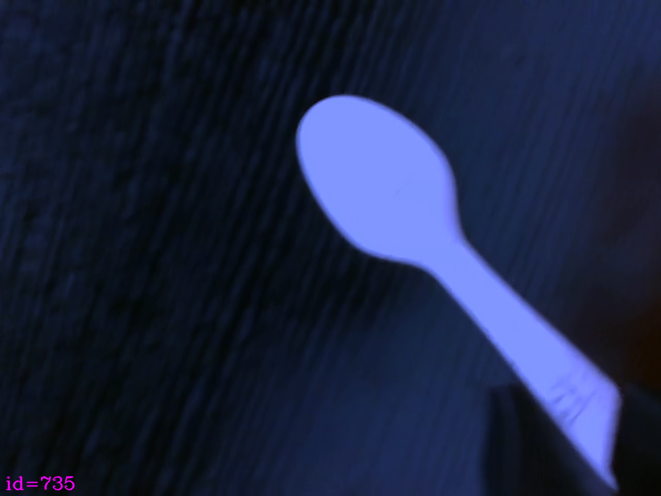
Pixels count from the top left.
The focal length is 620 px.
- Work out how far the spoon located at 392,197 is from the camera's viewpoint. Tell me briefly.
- About 18.8 centimeters.
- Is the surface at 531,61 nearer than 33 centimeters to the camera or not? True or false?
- true
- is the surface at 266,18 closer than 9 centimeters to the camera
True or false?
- false
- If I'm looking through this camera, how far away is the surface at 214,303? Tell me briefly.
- 18.4 centimeters.
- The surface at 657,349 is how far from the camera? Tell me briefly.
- About 21.7 centimeters from the camera.
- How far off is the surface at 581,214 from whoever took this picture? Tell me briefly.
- Estimated at 20.2 centimeters.
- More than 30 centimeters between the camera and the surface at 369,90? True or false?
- false
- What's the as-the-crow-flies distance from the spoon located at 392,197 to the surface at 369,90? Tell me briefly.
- approx 3.2 centimeters
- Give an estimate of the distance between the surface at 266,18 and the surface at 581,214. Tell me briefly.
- Looks like 11.5 centimeters.
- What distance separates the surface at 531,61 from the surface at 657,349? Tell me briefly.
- My estimate is 10.8 centimeters.
